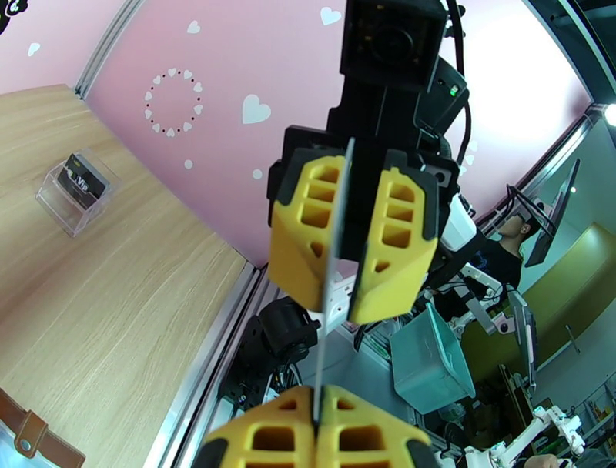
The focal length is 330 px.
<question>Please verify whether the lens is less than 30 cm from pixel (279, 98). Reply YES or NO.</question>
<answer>NO.</answer>
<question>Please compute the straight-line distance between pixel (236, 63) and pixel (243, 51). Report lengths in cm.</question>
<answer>3.2 cm.</answer>
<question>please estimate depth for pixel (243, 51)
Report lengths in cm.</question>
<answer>60.7 cm.</answer>
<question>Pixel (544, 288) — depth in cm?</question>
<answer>272.3 cm.</answer>
